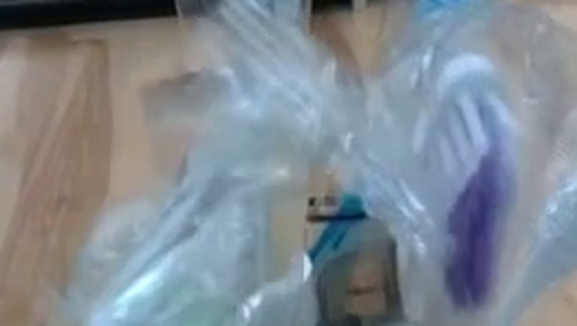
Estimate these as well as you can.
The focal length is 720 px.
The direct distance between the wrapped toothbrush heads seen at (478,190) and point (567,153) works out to thirty millimetres.
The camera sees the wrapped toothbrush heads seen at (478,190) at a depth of one hundred five millimetres.
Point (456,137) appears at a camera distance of one hundred eight millimetres.
